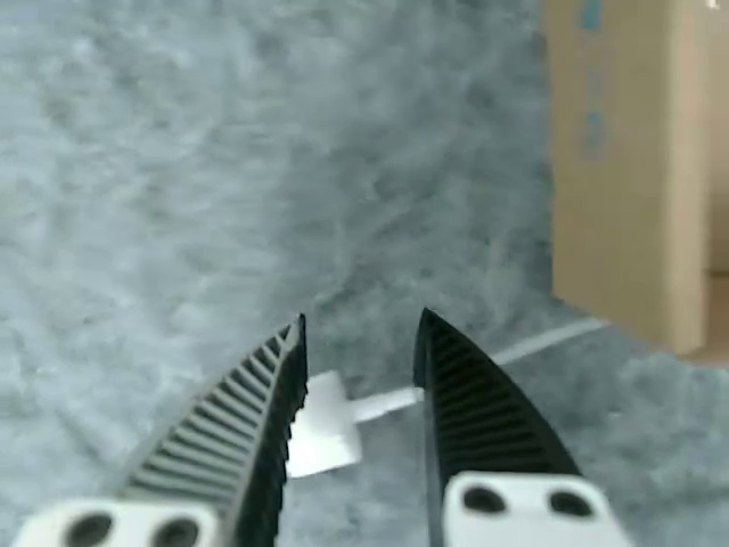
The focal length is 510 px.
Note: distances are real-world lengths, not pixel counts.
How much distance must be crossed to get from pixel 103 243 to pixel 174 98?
4.0cm

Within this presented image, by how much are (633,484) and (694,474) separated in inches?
0.63

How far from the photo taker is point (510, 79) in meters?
0.12

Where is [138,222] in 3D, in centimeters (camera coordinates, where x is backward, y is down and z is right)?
(-12.9, -1.4, -5.6)

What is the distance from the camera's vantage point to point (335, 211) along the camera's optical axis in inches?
5.01

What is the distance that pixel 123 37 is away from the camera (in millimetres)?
121

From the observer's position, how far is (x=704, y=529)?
13.8 cm

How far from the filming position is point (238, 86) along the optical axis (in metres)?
0.12

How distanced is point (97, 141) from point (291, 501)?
105 millimetres

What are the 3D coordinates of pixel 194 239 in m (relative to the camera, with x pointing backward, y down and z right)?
(-0.129, -0.010, -0.043)

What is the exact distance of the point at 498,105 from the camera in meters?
0.12

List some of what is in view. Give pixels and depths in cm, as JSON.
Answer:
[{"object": "box", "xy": [615, 171], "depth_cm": 9.0}]

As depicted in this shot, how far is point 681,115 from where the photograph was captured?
0.237 feet

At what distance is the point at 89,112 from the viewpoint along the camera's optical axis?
0.12 meters

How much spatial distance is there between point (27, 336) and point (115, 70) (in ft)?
0.23
